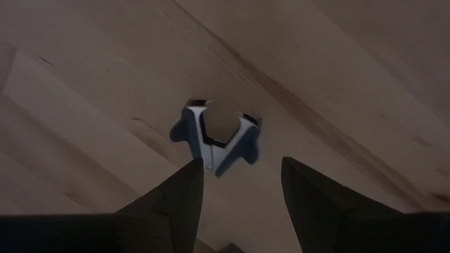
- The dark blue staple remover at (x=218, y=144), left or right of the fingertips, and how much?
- 0.014m left.
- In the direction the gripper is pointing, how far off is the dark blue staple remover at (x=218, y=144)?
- 0.038m.
